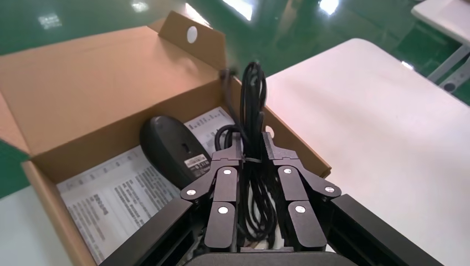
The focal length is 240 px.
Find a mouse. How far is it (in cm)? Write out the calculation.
Position in the image: (169, 147)
Opposite edges: (153, 165), (192, 133)
Apparent span = √((192 − 153)² + (165 − 133)²) = 50 px
Actual span ≈ 5.5 cm
Depth = focal length × actual span ÷ apparent span = 240 × 5.5 ÷ 50 = 26.4 cm
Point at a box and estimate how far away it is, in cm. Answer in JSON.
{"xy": [94, 83], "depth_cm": 27.5}
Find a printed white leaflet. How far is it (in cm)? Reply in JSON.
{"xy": [110, 200], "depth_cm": 24.6}
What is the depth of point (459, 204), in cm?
34.4
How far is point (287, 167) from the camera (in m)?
0.12
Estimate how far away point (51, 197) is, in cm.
19.9
